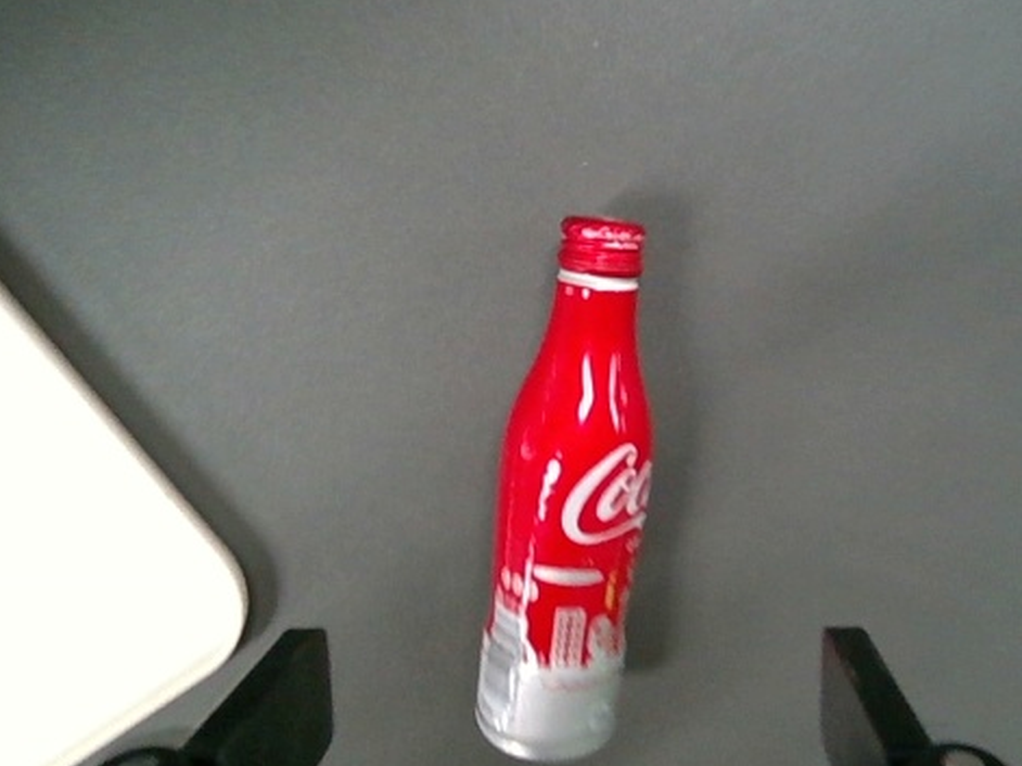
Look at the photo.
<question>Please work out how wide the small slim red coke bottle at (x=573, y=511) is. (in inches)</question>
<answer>It's about 1.9 inches across.</answer>
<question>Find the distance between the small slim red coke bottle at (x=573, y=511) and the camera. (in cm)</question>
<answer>It's 25.7 centimeters away.</answer>
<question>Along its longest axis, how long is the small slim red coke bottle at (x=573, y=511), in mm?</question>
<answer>Around 181 millimeters long.</answer>
